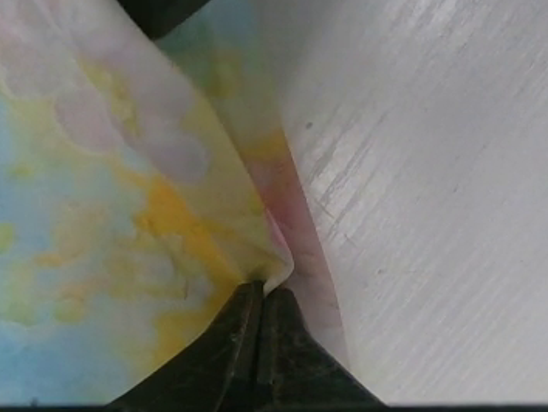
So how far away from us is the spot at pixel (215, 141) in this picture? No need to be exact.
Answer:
approximately 13 centimetres
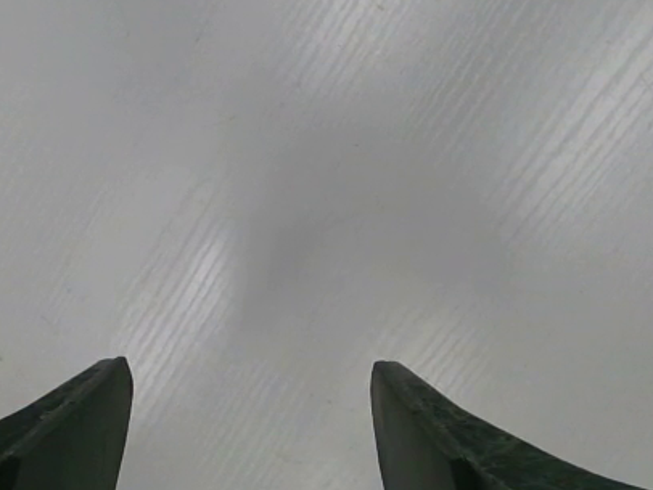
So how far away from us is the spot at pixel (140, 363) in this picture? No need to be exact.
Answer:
approximately 26 centimetres
